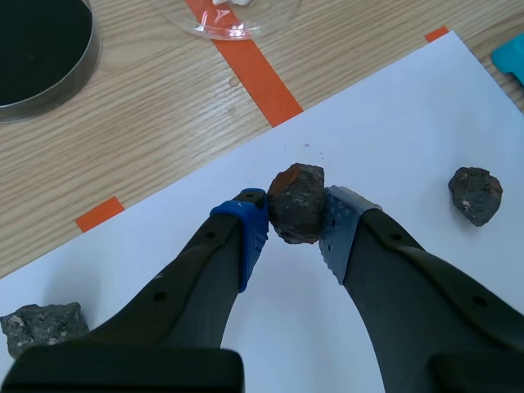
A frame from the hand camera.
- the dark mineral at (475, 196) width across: 2.6 cm.
